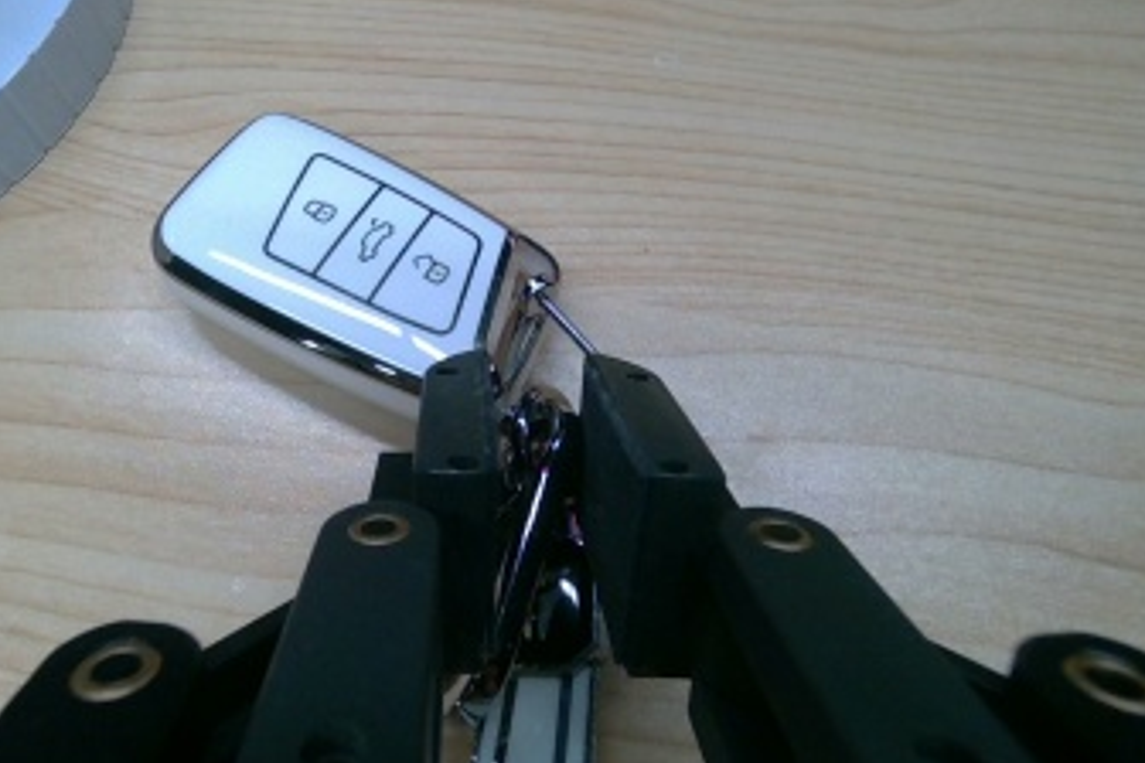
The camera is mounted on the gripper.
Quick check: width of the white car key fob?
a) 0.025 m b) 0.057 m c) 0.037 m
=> c
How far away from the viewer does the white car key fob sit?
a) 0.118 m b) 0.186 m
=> a
